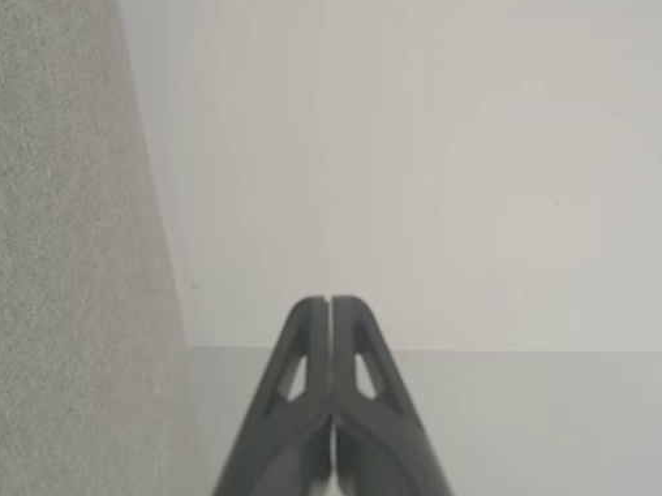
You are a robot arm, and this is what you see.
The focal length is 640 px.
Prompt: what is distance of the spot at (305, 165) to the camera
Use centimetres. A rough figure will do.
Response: 65

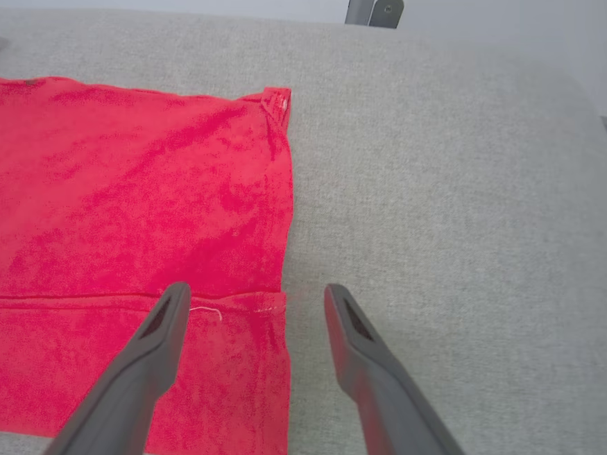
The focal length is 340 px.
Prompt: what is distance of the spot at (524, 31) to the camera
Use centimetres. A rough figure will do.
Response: 62

